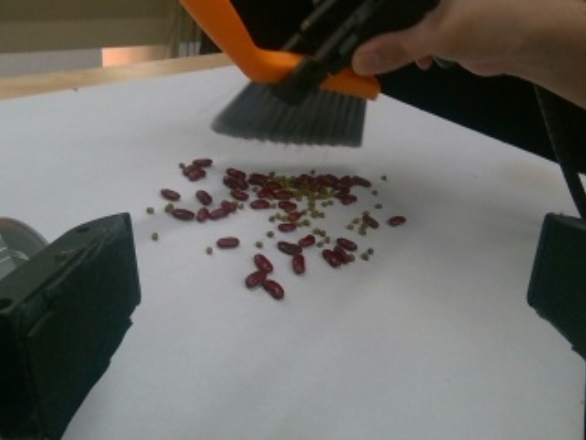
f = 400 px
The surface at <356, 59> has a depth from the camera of 0.26 m.
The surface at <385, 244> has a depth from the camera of 0.31 m.
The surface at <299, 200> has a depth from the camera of 0.33 m.
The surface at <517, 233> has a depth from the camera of 0.36 m.
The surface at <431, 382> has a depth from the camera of 0.21 m.
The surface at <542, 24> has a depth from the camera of 0.26 m.
